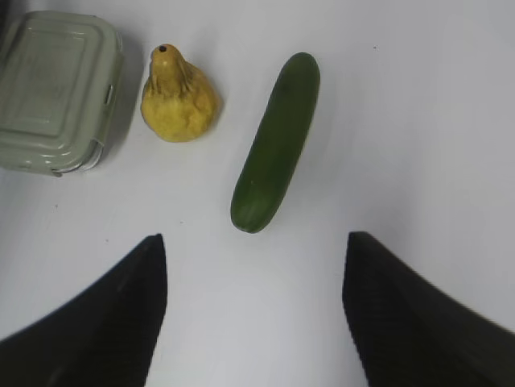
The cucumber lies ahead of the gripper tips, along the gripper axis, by 0.227 m.
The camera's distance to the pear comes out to 0.328 m.
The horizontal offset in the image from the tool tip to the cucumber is 0.023 m right.
